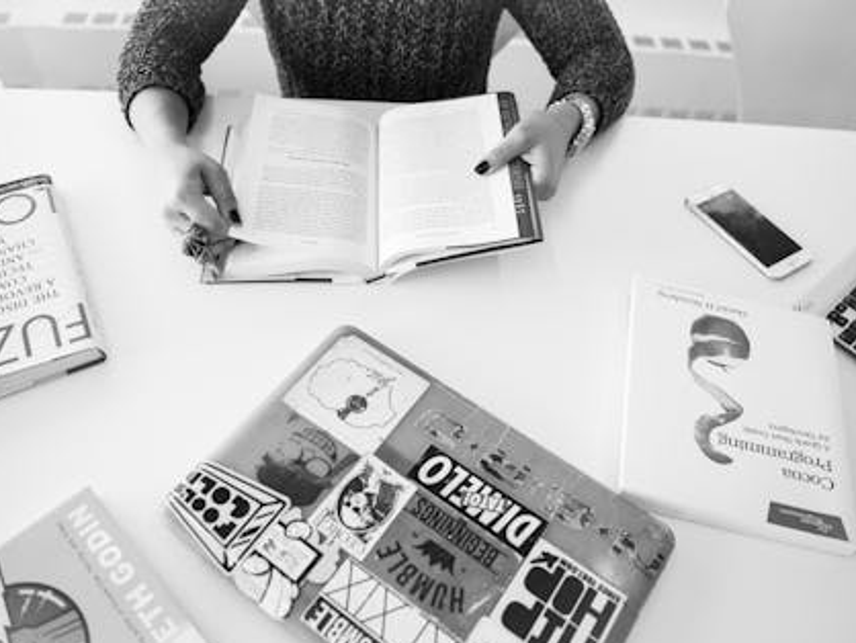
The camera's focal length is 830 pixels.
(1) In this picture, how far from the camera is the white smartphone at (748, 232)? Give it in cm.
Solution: Depth: 79.4 cm.
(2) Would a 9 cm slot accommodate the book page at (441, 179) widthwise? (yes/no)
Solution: no
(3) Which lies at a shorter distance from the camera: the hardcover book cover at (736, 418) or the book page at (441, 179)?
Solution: The hardcover book cover, it seems.
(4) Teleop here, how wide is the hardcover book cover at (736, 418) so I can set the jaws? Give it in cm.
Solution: 20.1 cm
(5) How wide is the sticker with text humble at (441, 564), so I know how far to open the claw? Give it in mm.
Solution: Probably around 92 mm.
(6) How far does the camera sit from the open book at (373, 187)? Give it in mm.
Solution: It's about 801 mm away.
